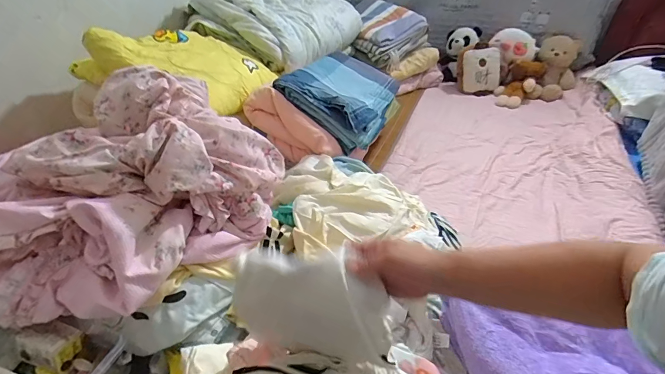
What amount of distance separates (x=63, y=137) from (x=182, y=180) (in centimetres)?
22.7

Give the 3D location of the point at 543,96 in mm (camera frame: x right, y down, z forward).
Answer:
(881, -380, 1548)

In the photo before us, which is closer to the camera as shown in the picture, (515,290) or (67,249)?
(515,290)

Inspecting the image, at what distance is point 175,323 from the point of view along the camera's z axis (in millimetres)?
582

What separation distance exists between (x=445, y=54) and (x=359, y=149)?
956mm

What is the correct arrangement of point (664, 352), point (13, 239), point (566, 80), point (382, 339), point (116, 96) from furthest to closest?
point (566, 80) → point (116, 96) → point (13, 239) → point (382, 339) → point (664, 352)

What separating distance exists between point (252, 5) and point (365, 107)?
1.699 ft

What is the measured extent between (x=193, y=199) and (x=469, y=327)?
47.9 centimetres

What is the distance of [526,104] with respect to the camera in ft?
4.93

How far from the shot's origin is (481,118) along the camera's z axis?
4.589 feet

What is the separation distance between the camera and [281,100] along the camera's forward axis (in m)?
0.95

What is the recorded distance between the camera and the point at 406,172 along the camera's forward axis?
3.613 feet

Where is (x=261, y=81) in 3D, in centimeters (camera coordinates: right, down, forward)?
(-20.3, -30.0, 105.4)

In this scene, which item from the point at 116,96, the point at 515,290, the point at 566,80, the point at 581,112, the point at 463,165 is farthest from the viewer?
the point at 566,80

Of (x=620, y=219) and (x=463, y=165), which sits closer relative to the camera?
(x=620, y=219)

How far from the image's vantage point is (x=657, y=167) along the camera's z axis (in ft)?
3.24

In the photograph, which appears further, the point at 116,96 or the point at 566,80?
the point at 566,80

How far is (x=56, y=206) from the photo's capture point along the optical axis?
54.0cm

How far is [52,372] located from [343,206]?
56.5cm

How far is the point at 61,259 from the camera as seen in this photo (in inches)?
22.22

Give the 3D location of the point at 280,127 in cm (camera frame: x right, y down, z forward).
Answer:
(-13.4, -15.4, 95.6)

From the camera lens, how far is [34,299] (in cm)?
54.1

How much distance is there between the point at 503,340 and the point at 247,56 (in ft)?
3.13
